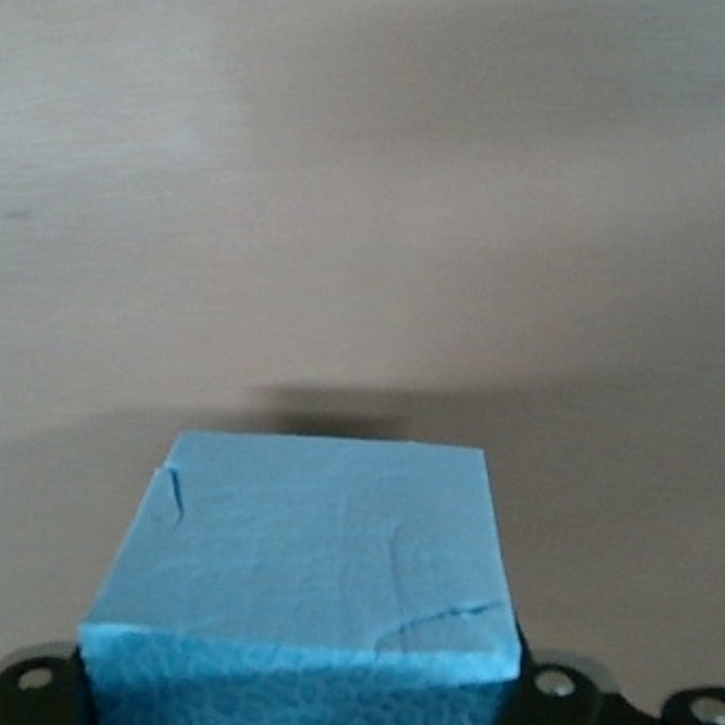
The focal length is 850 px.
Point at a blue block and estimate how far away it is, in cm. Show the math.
Pixel: (299, 636)
Edges: (81, 629), (517, 636)
Apparent size = √((517 - 81)² + (636 - 629)²) = 436 px
Real size ≈ 6.2 cm
Distance = focal length × real size / apparent size = 850 × 6.2 / 436 = 12.1 cm
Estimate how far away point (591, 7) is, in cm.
17.4
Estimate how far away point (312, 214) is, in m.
0.185
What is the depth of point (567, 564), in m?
0.205
